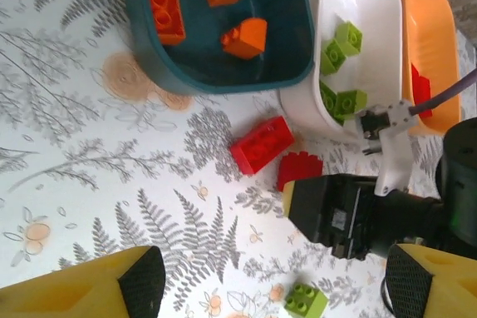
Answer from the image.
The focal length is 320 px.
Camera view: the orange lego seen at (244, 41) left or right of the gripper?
left
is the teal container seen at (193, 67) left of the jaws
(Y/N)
Y
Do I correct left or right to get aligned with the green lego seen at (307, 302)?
right
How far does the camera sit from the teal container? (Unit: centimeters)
29.7 centimetres
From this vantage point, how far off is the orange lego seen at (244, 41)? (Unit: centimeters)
29.9 centimetres
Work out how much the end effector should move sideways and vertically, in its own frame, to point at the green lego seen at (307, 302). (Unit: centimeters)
right: 3.7 centimetres, down: 21.6 centimetres
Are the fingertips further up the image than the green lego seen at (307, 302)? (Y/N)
Y
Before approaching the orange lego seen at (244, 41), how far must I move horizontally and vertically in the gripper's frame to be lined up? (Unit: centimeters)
left: 2.5 centimetres, up: 2.4 centimetres
